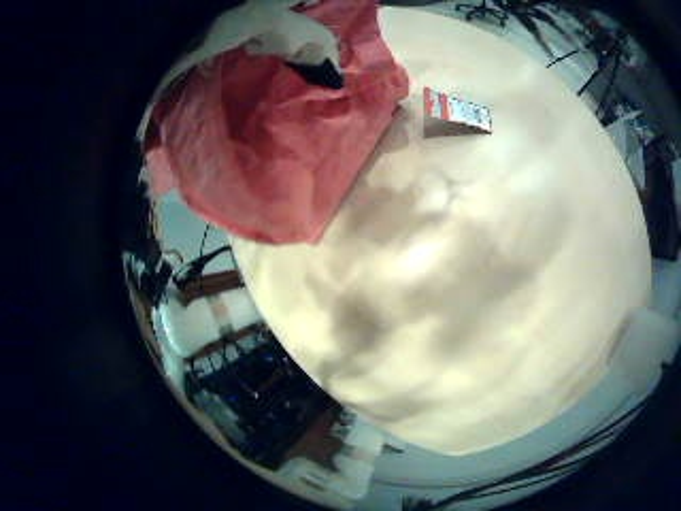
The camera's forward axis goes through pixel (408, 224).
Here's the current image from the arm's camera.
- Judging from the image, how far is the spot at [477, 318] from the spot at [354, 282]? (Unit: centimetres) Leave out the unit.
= 16.3
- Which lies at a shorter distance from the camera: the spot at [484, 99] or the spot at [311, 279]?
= spot at [484, 99]
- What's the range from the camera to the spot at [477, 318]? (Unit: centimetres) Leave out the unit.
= 16.9
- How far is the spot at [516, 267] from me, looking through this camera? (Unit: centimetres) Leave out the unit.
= 16.1
